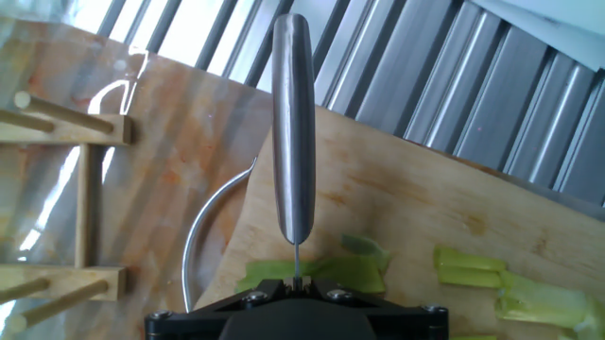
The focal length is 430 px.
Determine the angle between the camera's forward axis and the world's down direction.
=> Approx. 3°.
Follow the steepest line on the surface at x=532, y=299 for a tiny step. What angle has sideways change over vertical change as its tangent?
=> Approx. 70°.
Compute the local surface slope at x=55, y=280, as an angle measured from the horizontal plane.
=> Approx. 5°.
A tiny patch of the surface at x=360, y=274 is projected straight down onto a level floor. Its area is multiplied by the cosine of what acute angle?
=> Approx. 20°.
